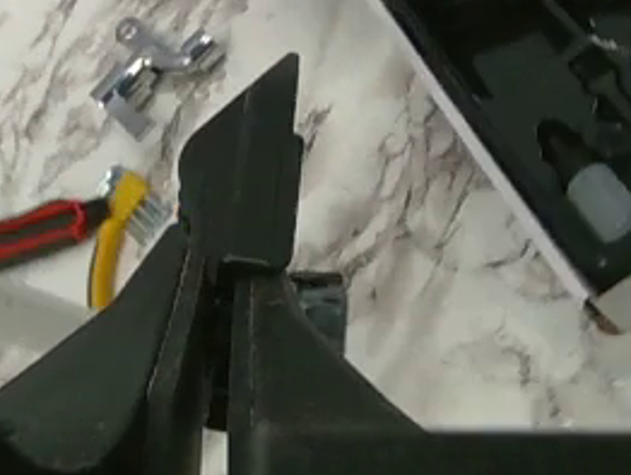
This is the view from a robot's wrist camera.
Checking: how far is point (x=557, y=420) from my camera right now? (Unit: inches) Answer: About 16.9 inches.
When you look at this picture and think about how far things are from the camera, which would you say is nearer, point (x=27, y=189) or point (x=386, y=182)? Answer: Point (x=386, y=182), it seems.
depth from camera for point (x=485, y=326)
(Unit: inches) Answer: It's roughly 17.9 inches from the lens.
At what distance from the camera does point (x=42, y=223) appear? (Unit: inches) Answer: Somewhere near 23.2 inches.
How far is point (x=287, y=165) away from point (x=27, y=189)? (Unit: inches) Answer: Estimated: 20.7 inches.
